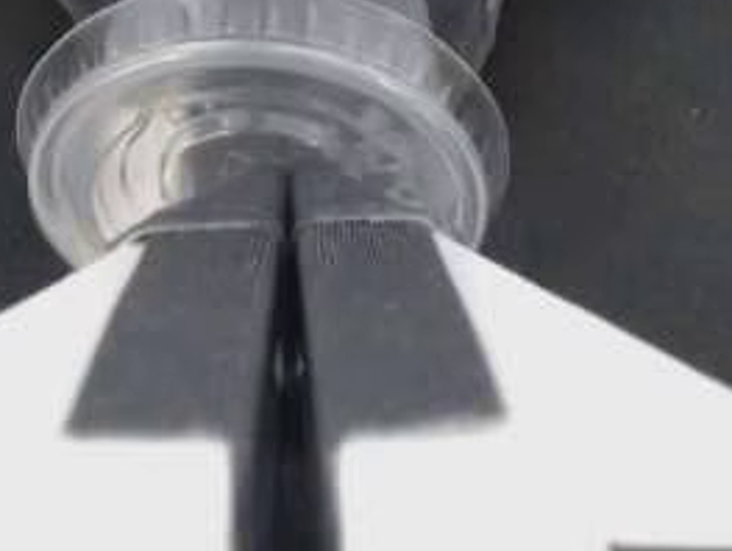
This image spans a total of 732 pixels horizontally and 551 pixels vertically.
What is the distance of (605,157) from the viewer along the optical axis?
0.192m

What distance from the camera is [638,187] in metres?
0.191

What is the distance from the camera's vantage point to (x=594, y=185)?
191 mm

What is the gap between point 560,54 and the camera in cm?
19.5

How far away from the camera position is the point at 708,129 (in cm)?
19.3

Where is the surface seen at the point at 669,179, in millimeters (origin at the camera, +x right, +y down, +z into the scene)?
(32, -10, 191)

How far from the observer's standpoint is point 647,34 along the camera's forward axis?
0.196 m

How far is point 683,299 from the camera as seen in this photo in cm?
18.7

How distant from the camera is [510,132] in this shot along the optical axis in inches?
7.56

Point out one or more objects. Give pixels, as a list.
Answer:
- lid (265, 109)
